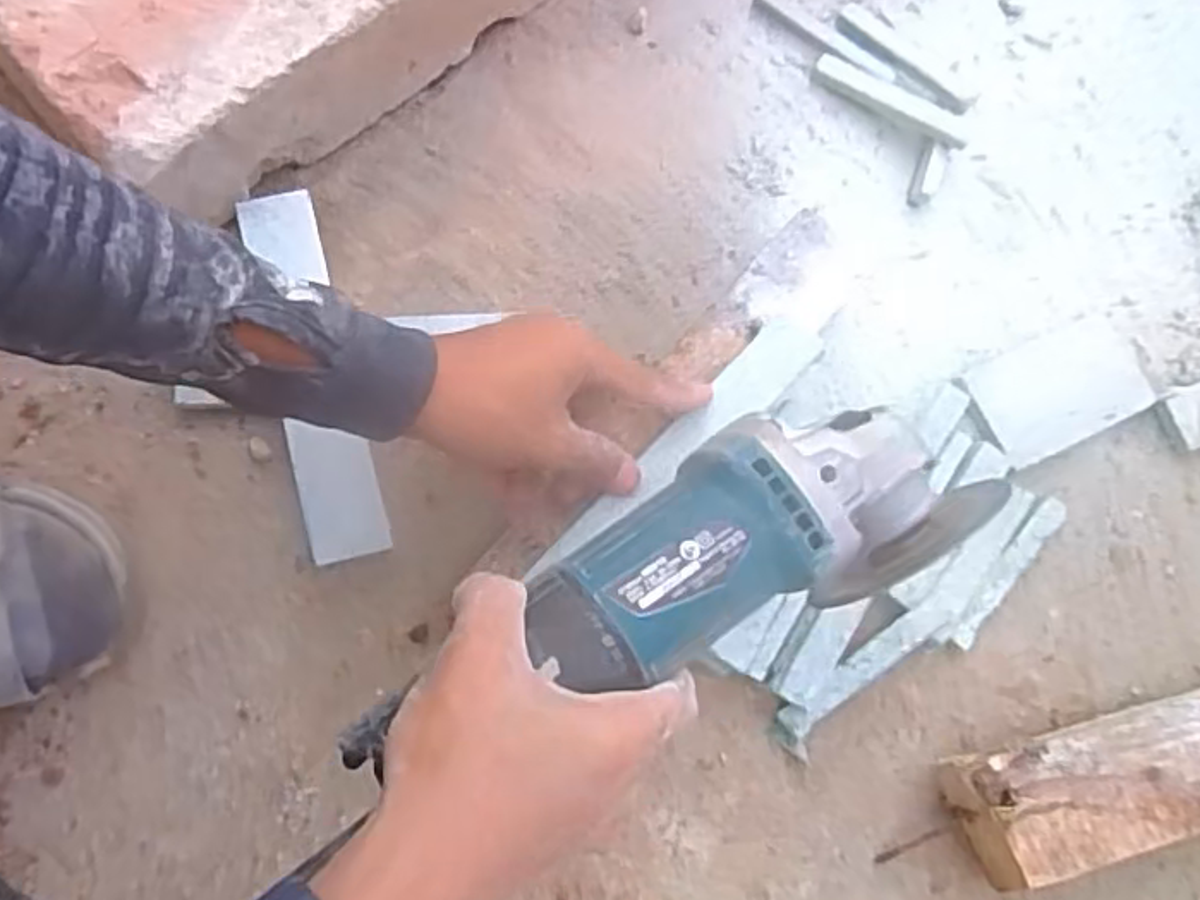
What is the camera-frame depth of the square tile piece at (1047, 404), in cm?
55.0
